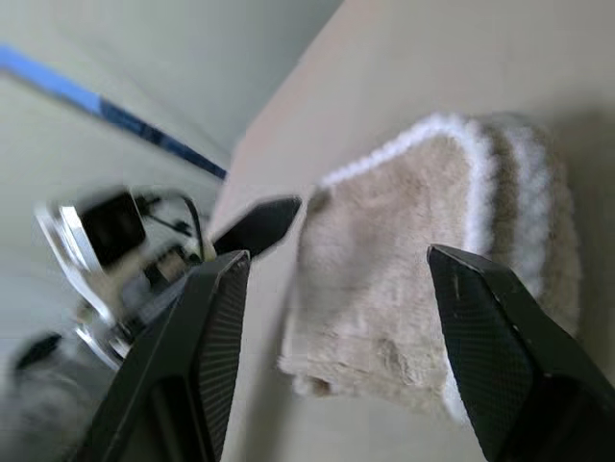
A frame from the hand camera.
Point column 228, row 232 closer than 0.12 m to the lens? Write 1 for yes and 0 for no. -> 0
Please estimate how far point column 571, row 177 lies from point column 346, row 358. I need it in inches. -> Approx. 4.9 in.
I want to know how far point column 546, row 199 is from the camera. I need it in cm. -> Approx. 11.6 cm.
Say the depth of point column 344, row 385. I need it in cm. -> Approx. 18.8 cm.
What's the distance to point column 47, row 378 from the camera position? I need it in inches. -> Approx. 9.5 in.
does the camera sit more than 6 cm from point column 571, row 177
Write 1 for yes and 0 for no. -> 1
